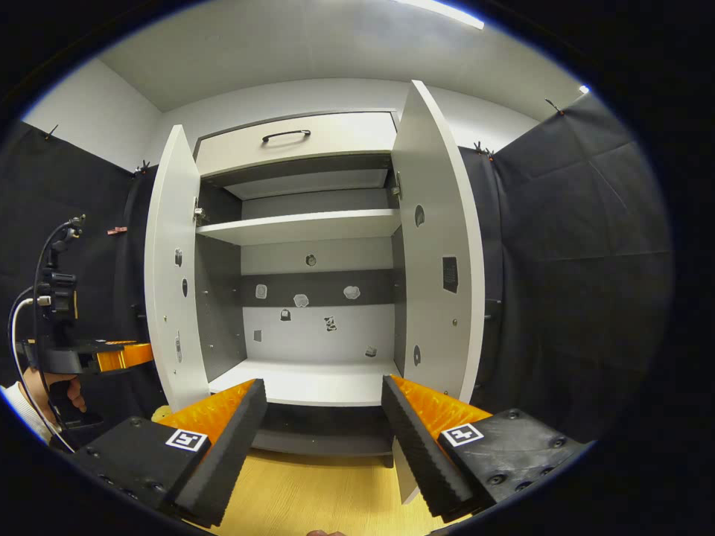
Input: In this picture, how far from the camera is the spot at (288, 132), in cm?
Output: 38 centimeters
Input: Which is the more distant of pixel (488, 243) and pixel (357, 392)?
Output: pixel (488, 243)
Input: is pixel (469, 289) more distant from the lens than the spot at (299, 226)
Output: no
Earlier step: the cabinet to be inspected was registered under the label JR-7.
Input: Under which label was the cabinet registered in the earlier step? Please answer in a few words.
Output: Label JR-7
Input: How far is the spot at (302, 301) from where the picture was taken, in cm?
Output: 63 centimeters
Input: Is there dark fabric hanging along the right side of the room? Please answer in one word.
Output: Yes
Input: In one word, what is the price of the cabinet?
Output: Unknown
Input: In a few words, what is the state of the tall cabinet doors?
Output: Both are open
